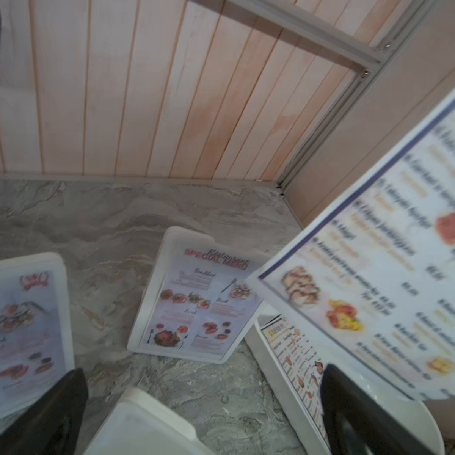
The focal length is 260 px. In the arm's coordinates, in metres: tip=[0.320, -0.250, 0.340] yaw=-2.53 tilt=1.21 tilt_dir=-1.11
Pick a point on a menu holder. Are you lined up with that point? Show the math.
Menu holder: pixel (196, 303)
Going straight down, the gripper lands at: (141, 420)
Offset right in the image ≈ 0.069 m
Offset up in the image ≈ 0.133 m
Image right, in the arm's axes = (cos(yaw), sin(yaw)) = (cos(-2.53), sin(-2.53)) = (-0.819, -0.574)
Image up, in the arm's axes = (-sin(yaw), cos(yaw)) = (0.574, -0.819)
Move = offset right × image right + offset up × image up = 0.069 × (-0.819, -0.574) + 0.133 × (0.574, -0.819) = (0.020, -0.149) m
New position = tip + move = (0.320, -0.250) + (0.020, -0.149) = (0.340, -0.399) m
Distance to move = √(0.020² + (-0.149)²) = 0.150 m
Lined up (within 0.02 m)? 0.150 ≥ 0.02, so no
